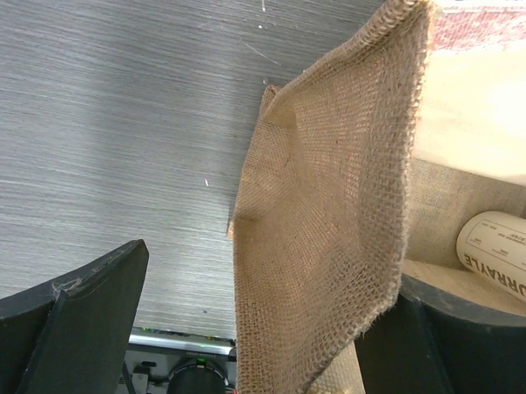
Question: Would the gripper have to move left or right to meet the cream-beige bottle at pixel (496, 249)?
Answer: right

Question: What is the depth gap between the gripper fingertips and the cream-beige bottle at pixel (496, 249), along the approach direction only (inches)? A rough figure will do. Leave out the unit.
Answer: 4

